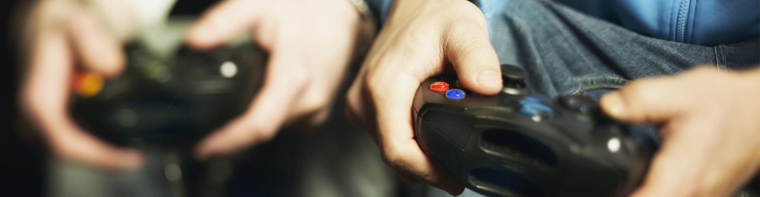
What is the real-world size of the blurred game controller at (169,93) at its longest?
My estimate is 14.0 cm.
